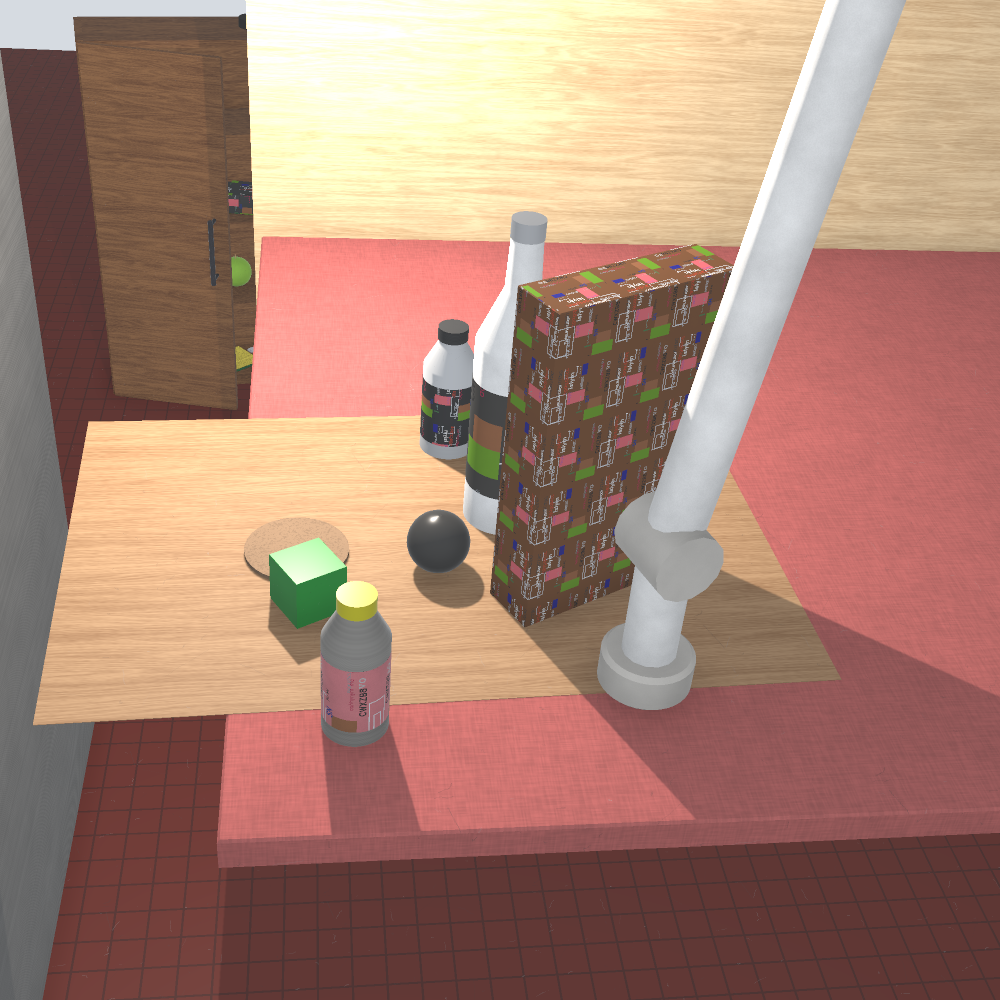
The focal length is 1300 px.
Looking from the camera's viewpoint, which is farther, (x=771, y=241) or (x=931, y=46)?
(x=931, y=46)

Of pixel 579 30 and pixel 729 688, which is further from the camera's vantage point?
pixel 579 30

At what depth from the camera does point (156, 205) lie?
2.791 metres

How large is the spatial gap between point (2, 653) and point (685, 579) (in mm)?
958

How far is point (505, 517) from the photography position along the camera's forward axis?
109.2 cm

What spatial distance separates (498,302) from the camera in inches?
44.14

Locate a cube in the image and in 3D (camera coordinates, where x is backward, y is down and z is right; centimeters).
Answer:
[306, 581], at (-107.1, 6.7, -15.9)

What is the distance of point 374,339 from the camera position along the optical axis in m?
1.522

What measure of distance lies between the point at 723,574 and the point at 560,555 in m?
0.190

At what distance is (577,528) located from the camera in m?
1.087

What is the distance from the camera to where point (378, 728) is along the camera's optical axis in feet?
3.245

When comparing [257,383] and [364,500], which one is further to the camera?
[257,383]

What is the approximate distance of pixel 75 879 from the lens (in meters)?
1.950

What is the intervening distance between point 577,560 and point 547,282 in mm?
251

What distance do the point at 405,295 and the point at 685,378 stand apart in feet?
2.090

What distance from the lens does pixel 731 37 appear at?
1655 mm

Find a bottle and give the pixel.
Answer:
(447, 392)

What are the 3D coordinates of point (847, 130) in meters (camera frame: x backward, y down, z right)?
(-0.815, -0.231, 0.218)

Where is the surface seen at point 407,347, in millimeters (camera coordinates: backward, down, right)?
(-1513, -177, -108)
